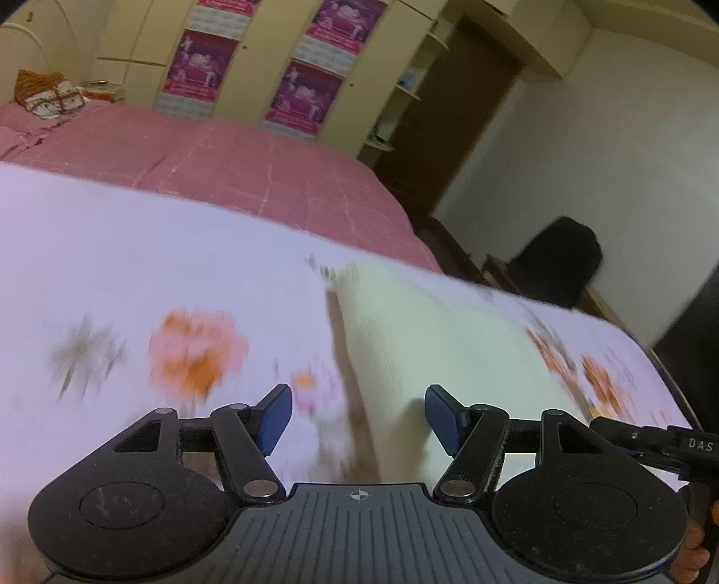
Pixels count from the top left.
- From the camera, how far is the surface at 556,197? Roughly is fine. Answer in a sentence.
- The depth of the surface at 556,197 is 218 centimetres.
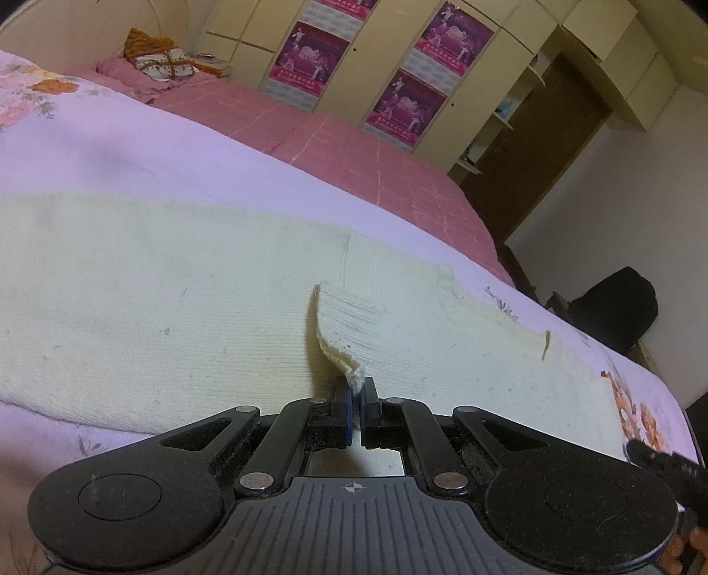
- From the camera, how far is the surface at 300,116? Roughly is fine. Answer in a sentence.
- The depth of the surface at 300,116 is 143 centimetres.
